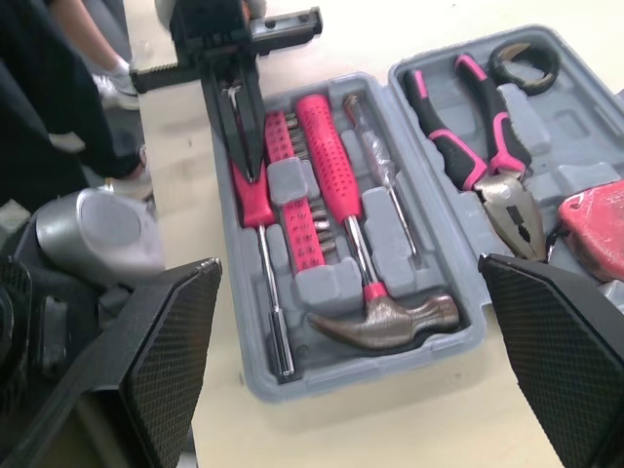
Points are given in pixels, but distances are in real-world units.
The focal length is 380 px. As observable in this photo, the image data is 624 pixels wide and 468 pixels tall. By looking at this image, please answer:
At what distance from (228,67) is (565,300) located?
0.22 meters

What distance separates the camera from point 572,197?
8.18 inches

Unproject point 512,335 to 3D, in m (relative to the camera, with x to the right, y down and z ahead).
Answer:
(0.045, 0.023, 0.087)

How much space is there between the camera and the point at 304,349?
193mm

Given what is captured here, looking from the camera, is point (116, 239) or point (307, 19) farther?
point (116, 239)

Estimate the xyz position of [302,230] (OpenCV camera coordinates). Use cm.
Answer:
(-0.7, -0.2, 21.7)

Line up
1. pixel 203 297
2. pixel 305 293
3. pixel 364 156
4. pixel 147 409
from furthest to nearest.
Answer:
pixel 364 156 > pixel 305 293 > pixel 203 297 > pixel 147 409

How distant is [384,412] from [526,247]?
11.2cm

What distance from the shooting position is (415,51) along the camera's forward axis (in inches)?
11.74

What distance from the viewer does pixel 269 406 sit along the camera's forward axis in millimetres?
185

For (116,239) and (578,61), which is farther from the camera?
(116,239)

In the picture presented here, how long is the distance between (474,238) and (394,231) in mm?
42

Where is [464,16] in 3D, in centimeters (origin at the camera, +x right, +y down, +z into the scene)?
(12.4, -18.0, 31.1)

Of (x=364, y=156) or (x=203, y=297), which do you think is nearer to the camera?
(x=203, y=297)

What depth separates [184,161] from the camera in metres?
0.27

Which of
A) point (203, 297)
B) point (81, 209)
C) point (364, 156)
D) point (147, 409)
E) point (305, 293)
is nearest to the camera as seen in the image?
point (147, 409)

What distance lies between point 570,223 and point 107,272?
0.35 metres

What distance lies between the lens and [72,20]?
0.90 meters

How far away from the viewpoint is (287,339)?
0.638 ft

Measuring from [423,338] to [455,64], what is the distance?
190 mm

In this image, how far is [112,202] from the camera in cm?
35.5

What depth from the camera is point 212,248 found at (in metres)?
0.23
